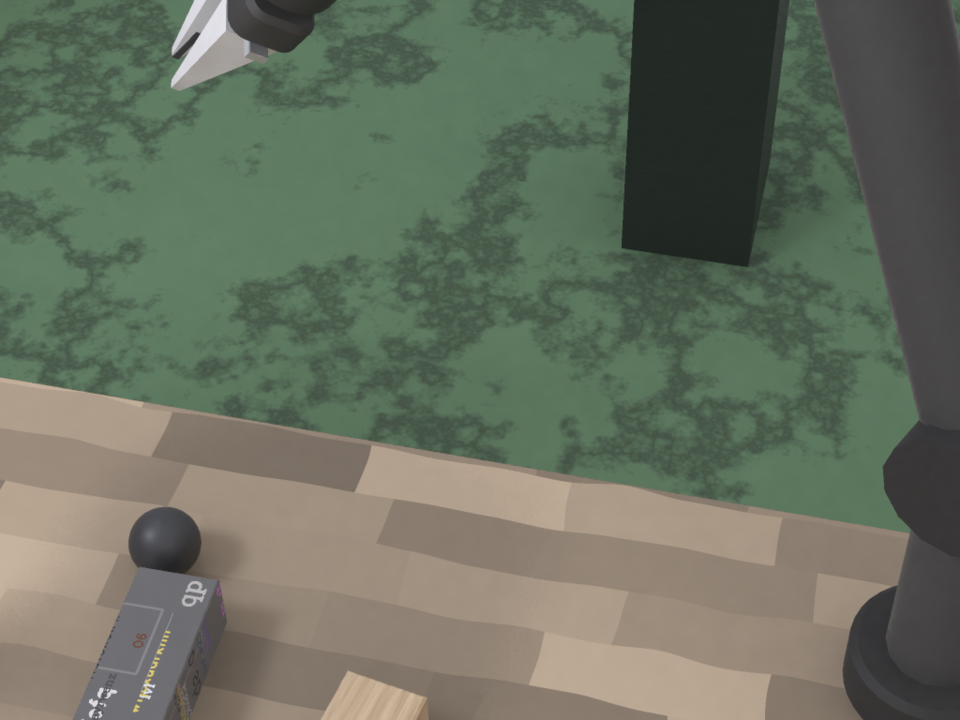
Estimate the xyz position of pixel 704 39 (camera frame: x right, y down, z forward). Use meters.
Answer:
(0.248, -0.354, 2.079)

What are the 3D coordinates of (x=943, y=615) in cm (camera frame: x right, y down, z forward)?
(22.3, 12.3, 90.4)

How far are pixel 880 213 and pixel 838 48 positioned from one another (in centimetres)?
7.6

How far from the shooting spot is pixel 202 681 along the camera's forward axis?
0.990m

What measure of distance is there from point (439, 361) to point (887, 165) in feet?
4.778

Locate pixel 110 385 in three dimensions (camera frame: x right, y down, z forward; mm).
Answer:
(-429, 30, 2179)

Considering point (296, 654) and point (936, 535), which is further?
point (296, 654)

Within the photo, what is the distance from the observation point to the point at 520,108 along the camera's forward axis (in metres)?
2.531

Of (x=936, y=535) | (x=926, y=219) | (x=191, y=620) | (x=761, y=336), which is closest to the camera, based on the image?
(x=926, y=219)

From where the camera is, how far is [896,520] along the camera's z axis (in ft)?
6.629

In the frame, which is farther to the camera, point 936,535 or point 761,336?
point 761,336

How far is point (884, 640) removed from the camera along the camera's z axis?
96.4 cm

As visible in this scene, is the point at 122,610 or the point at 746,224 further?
the point at 746,224

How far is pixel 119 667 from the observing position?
95.6 centimetres

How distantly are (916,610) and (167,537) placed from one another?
0.396 m

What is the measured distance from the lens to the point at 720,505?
1.074m

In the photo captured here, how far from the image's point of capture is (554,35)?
2646mm

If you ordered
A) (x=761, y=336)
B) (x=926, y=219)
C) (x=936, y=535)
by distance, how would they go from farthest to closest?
(x=761, y=336) > (x=936, y=535) > (x=926, y=219)

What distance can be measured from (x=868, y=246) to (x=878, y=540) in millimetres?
1321

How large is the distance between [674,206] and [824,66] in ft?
1.516

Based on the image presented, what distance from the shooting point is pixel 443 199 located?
2402mm

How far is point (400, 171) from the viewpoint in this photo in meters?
2.442

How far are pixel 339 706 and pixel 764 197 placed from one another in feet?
5.160
